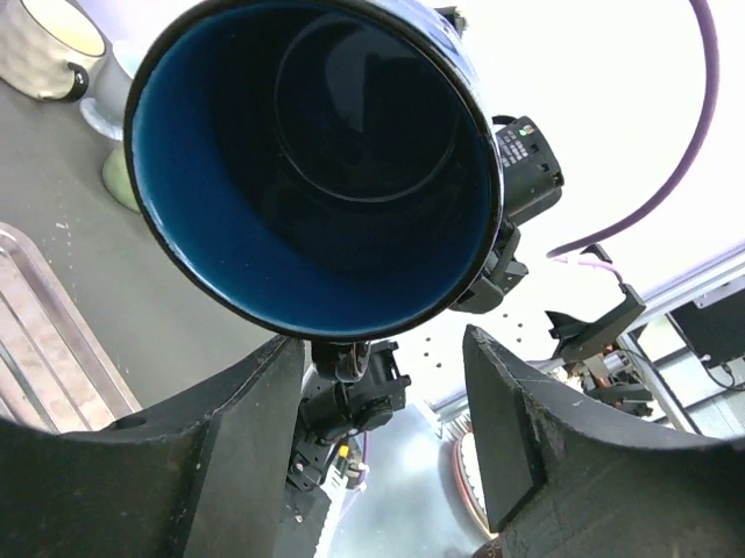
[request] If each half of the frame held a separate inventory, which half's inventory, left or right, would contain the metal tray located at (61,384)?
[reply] Left.
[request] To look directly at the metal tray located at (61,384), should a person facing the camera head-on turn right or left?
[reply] Right.
